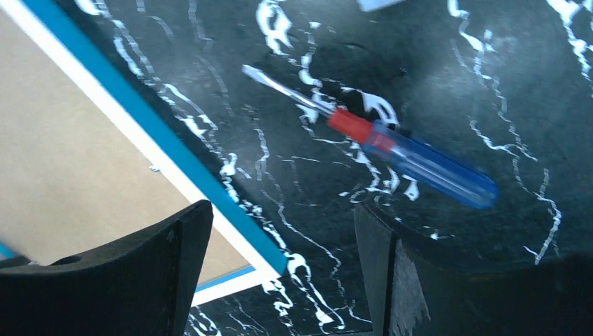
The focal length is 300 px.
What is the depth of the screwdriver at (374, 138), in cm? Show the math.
Real span ~ 16.5 cm
Edges: (243, 72), (496, 200)
Span in the image = sqrt((496 - 243)**2 + (200 - 72)**2) = 284 px
Distance = focal length * real span / span in the image = 300 * 16.5 / 284 = 17.4 cm
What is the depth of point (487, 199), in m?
0.17
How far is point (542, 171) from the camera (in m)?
0.17
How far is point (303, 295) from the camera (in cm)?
28.2
